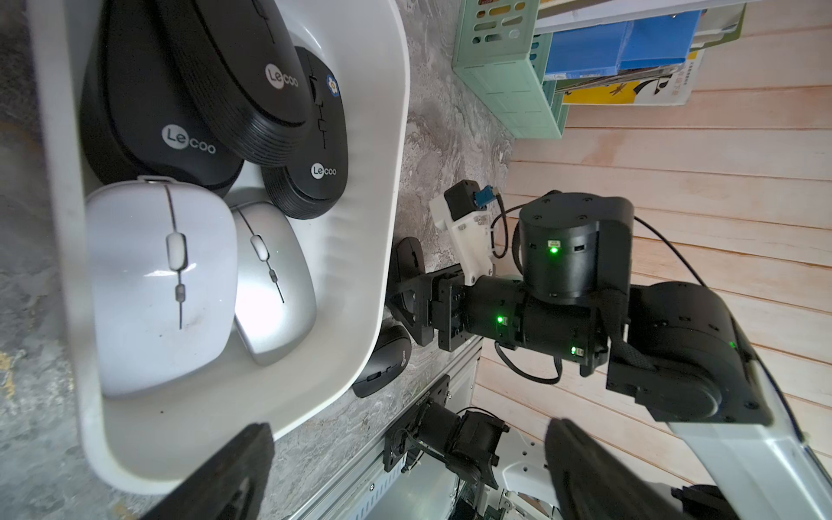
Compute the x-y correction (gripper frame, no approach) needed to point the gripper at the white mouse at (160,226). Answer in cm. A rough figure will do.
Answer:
It's 10 cm left and 5 cm up in the gripper's frame.
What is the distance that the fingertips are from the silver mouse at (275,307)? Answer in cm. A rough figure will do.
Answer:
It's 13 cm.
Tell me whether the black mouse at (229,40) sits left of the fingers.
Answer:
yes
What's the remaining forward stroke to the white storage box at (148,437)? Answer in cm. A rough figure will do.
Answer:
Roughly 2 cm.
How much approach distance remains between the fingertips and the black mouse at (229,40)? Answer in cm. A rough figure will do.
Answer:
About 8 cm along the axis.
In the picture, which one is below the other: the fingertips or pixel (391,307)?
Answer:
The fingertips appear below pixel (391,307) in the picture.
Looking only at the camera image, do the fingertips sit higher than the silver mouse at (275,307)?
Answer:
No.
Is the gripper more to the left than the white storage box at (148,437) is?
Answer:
no
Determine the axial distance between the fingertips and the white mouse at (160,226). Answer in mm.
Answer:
48 mm ahead.
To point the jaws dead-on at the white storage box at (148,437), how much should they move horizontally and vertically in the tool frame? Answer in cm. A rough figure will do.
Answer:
It's 12 cm left and 4 cm down.
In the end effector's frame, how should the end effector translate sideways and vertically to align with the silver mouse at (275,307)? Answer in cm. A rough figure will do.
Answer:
Shift 9 cm left and 2 cm down.
